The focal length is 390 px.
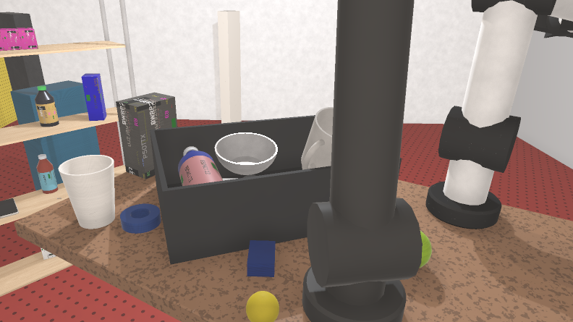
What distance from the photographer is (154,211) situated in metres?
0.651

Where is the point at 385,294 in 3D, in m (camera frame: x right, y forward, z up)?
(0.120, 0.469, -0.161)

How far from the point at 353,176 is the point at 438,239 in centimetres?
31.9

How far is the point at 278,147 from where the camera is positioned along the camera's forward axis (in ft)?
2.748

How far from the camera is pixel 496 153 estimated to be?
0.615 m

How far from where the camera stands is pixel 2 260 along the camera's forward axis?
1733 millimetres

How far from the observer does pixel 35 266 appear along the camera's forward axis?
1.695 metres

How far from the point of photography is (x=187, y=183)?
0.613 m

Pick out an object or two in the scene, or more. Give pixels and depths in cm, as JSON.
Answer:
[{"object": "box", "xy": [139, 126], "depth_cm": 75.3}, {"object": "cup", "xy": [90, 189], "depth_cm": 59.5}, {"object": "bowl", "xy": [246, 153], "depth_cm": 72.5}]

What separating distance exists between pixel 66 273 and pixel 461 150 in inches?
66.83

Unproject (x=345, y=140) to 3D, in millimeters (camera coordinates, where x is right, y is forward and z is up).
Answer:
(60, 399, 21)

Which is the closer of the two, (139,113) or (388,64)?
(388,64)

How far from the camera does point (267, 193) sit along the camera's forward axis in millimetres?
570

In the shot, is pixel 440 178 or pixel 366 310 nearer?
pixel 366 310

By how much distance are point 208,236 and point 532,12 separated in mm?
564

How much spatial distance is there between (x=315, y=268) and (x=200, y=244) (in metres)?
0.188

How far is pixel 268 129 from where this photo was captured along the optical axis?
811 millimetres

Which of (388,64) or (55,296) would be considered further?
(55,296)
